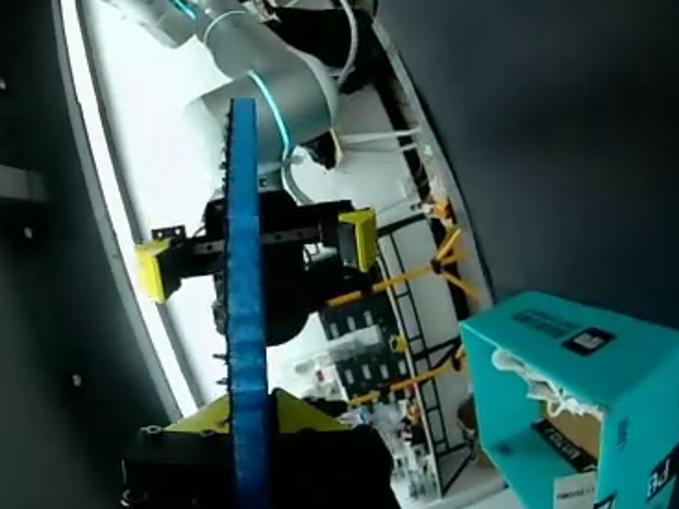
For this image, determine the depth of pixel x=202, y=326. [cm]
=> Approximately 322.1 cm.
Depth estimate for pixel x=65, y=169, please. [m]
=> 2.628 m or so.
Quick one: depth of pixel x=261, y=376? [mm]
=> Depth: 72 mm.
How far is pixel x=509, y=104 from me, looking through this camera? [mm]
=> It's about 518 mm away.
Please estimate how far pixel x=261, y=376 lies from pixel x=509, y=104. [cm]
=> Roughly 57.9 cm.
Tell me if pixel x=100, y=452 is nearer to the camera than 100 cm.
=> No
